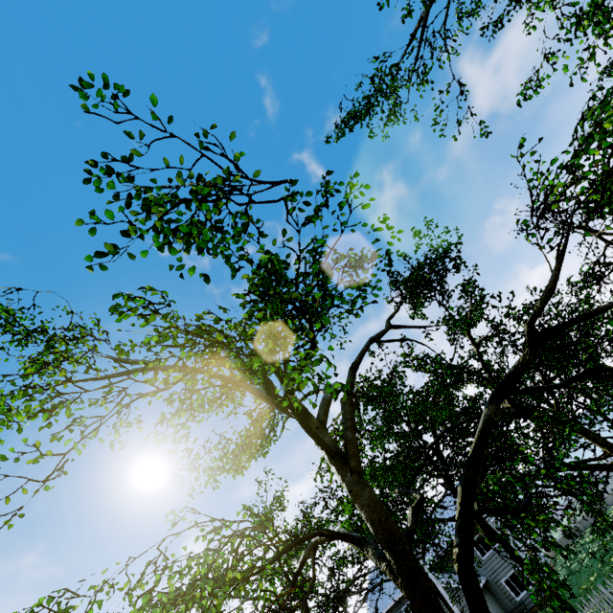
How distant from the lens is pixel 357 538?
18.2 feet

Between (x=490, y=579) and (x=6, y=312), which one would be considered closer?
(x=6, y=312)

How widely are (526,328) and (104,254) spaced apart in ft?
17.6

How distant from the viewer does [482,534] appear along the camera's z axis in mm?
26953

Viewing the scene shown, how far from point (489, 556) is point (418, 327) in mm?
29306

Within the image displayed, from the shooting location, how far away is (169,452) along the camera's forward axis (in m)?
4.95

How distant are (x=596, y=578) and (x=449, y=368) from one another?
919 inches

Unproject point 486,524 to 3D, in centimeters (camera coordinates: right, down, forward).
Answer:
(1016, 1233, 1734)

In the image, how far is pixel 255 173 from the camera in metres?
3.81

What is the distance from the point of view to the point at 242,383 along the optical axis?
7.22m

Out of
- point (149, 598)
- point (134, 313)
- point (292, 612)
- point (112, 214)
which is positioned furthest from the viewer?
point (292, 612)

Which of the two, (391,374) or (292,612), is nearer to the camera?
(391,374)

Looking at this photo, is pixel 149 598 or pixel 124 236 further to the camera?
pixel 149 598

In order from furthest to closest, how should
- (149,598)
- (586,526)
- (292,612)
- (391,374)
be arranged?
(586,526)
(292,612)
(391,374)
(149,598)

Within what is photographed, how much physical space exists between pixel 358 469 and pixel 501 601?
106ft

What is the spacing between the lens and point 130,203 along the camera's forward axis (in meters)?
3.10

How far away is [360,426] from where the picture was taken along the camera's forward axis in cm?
859

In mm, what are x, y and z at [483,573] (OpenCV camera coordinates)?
(14991, 22628, 26000)

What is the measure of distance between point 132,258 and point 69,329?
6.24 m

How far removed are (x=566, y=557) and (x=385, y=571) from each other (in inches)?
150

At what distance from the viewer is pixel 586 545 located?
88.0 ft

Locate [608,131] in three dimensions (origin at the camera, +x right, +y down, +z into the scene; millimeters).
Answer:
(3846, -2224, 3900)

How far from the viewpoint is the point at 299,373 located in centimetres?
409
